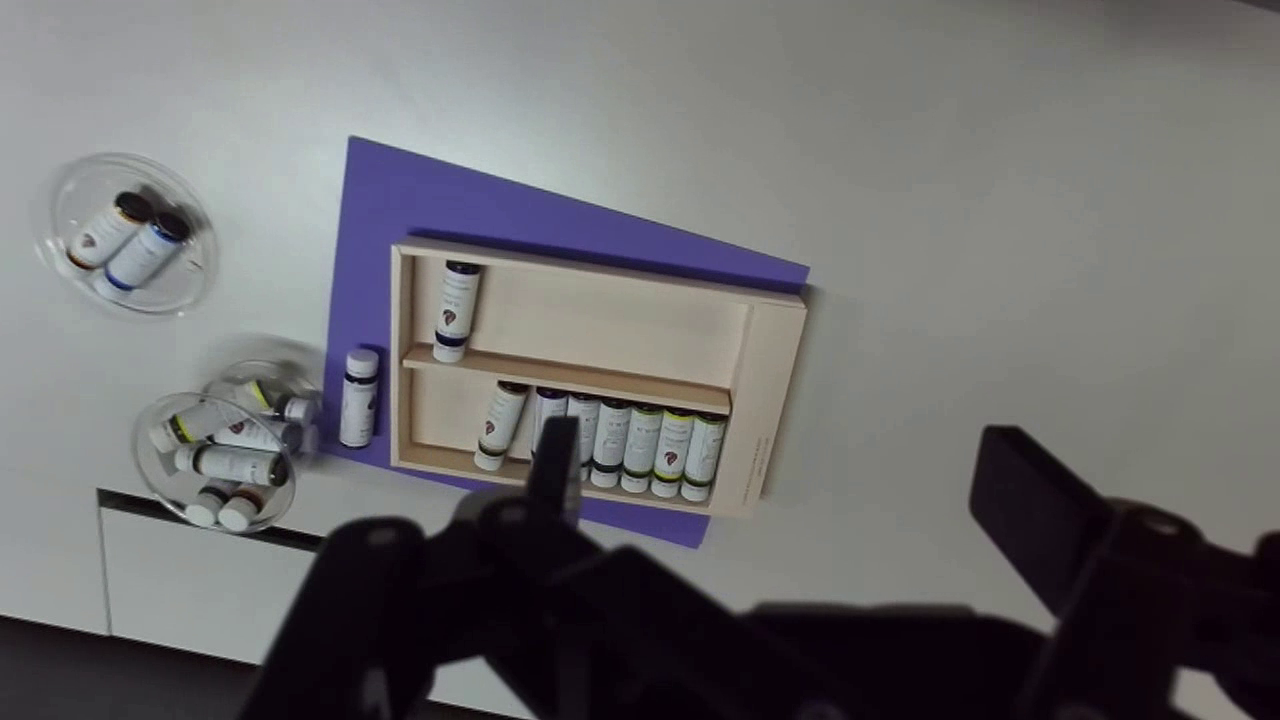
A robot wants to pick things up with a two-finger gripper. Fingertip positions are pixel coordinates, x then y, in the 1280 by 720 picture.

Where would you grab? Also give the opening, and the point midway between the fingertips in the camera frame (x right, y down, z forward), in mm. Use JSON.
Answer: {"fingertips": [[89, 208], [170, 283]], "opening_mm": 69, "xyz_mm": [-365, -84, 522]}

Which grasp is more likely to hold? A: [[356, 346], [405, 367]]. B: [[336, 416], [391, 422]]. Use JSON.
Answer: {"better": "B", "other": "blocked"}

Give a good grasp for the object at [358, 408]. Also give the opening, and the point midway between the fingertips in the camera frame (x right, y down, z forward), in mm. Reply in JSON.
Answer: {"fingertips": [[340, 396], [390, 400]], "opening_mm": 39, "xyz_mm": [-216, 27, 569]}

